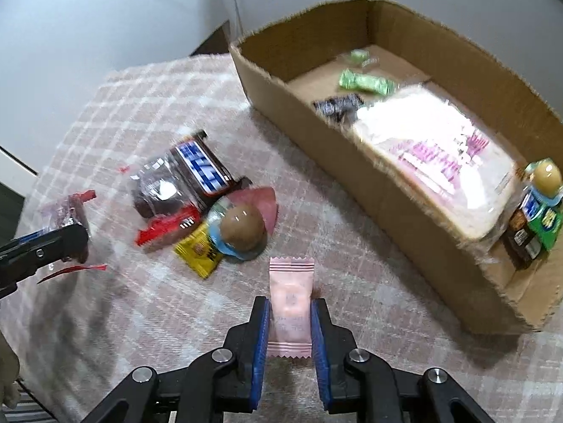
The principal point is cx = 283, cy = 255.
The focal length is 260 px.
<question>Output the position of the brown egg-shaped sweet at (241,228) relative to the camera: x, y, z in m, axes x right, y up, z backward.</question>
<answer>(-0.026, 0.006, -0.149)</answer>
